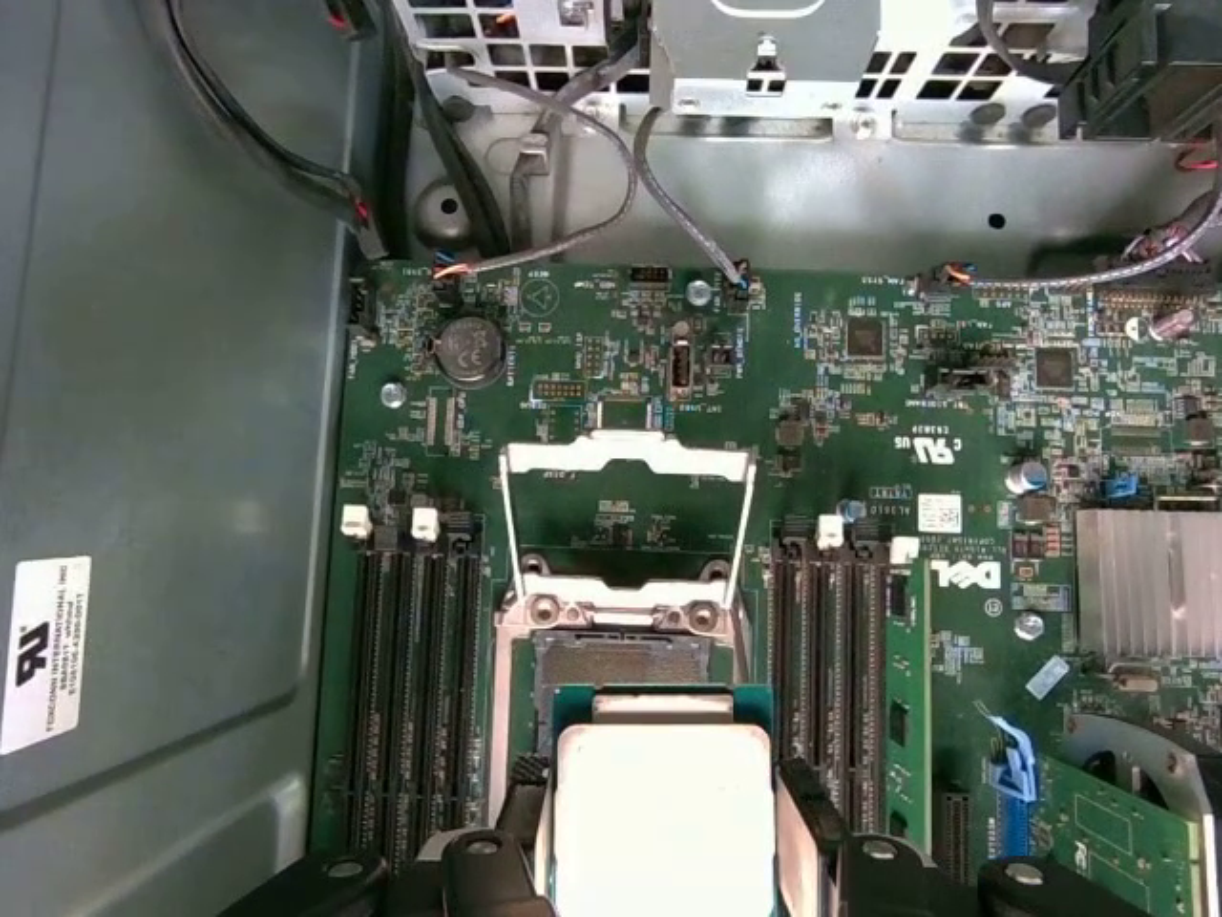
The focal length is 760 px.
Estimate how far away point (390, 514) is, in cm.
23.3
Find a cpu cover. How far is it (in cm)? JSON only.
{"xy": [661, 451], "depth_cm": 17.7}
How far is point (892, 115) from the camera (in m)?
0.26
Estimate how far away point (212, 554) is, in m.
0.17
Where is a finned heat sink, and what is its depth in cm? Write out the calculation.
Position in the image: (1146, 583)
Opposite edges: (1149, 511), (1149, 658)
Span in pixels = 658 - 511 = 147 px
Real span ≈ 4.2 cm
Distance from the camera = focal length × real span / span in pixels = 760 × 4.2 / 147 = 21.7 cm
